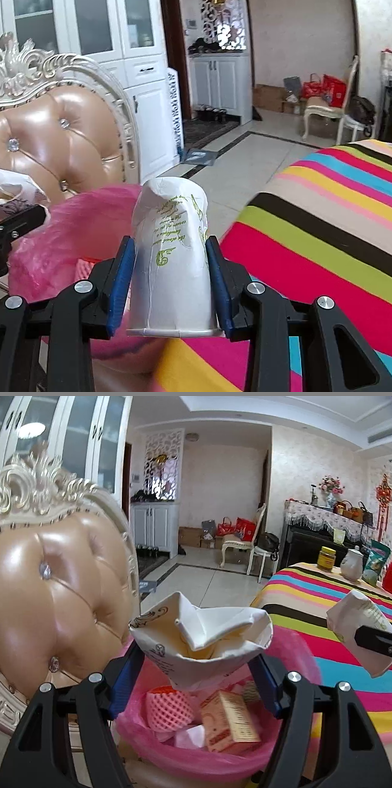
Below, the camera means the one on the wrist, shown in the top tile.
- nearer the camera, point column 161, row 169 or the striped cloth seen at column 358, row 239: striped cloth seen at column 358, row 239
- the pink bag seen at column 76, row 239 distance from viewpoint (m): 0.332
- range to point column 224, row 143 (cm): 255.3
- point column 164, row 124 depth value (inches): 74.0
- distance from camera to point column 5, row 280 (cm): 29.8
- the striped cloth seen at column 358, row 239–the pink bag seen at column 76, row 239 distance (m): 0.429
